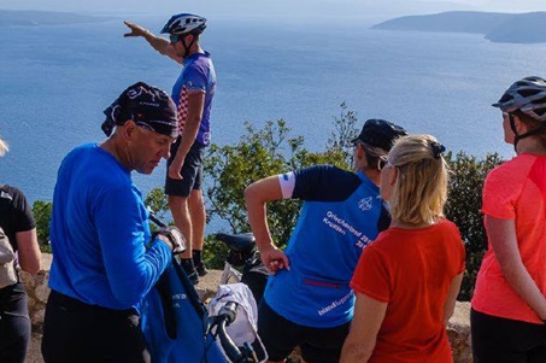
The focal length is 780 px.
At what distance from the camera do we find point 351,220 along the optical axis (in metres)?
3.94

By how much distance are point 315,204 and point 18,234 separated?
159cm

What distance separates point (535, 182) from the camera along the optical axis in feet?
12.4

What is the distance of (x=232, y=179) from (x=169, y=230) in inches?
454

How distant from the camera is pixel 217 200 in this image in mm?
15822

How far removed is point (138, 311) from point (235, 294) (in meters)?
0.45

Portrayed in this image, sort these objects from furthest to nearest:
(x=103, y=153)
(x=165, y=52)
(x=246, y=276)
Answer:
(x=165, y=52), (x=246, y=276), (x=103, y=153)

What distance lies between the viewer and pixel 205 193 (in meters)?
18.7

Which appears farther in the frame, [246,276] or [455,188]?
[455,188]

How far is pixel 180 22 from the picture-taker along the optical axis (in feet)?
23.2

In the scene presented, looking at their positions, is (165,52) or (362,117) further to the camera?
(362,117)

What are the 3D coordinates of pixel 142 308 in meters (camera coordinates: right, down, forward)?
(-0.58, 0.56, 3.38)

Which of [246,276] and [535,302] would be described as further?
[246,276]

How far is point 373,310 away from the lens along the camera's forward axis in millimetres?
3075

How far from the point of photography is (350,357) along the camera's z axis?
3180 mm

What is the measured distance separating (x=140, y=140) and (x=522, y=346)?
85.4 inches

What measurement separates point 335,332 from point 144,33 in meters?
4.67

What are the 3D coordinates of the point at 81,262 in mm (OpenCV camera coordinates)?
(-802, 338, 3188)

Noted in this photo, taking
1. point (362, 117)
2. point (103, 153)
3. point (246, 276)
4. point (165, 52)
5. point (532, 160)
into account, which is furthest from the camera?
point (362, 117)

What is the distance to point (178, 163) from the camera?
7.16m

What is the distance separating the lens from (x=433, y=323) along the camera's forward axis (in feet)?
10.5

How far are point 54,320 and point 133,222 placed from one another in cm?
63

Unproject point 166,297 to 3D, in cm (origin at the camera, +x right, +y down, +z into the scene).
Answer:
(-47, 51, 340)
